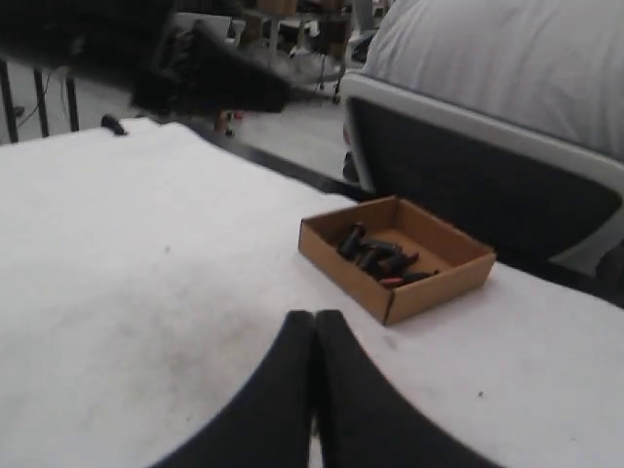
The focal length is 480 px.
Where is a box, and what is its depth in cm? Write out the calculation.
Location: (445, 243)
Endpoints: (315, 216), (455, 296)
Span in pixels = √((455 − 315)² + (296 − 216)²) = 161 px
True span ≈ 16.1 cm
Depth = focal length × true span / span in pixels = 480 × 16.1 / 161 = 48.0 cm
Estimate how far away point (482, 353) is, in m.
0.405
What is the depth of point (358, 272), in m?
0.435
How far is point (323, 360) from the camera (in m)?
0.093
